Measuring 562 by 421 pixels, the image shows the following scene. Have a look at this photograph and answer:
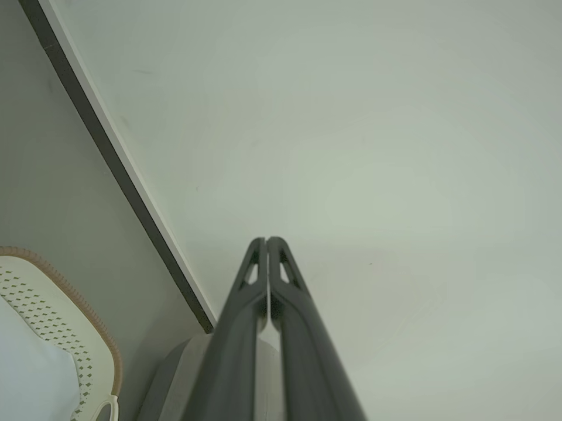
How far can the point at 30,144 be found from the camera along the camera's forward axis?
1.641 feet

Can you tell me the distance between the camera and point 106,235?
0.65 meters

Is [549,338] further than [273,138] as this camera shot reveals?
Yes

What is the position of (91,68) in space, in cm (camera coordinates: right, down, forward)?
(-40.5, -30.6, 58.4)

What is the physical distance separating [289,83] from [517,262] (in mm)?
754

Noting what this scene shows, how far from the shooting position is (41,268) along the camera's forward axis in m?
0.33

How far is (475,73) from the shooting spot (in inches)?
22.49

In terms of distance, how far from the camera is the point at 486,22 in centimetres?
52.9

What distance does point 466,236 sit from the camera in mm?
748

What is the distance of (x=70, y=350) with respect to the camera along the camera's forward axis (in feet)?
1.38

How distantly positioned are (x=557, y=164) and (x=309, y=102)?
1.849ft

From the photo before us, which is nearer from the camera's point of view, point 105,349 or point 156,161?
point 105,349

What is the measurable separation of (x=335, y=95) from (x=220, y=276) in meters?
0.59

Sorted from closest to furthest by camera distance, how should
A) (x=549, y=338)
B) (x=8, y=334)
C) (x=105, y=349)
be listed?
(x=8, y=334), (x=105, y=349), (x=549, y=338)

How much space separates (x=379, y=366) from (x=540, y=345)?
516 millimetres

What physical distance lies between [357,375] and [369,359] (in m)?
0.10

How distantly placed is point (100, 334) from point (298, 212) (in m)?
0.50

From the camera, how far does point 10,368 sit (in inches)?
13.68

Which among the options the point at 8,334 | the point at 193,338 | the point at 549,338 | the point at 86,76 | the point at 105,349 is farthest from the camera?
the point at 549,338

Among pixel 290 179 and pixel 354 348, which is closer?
pixel 290 179

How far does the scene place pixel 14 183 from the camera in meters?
0.46

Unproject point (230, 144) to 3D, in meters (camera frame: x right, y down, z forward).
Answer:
(-0.115, -0.152, 0.655)

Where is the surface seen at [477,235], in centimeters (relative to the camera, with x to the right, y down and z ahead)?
(49.8, 6.4, 74.5)
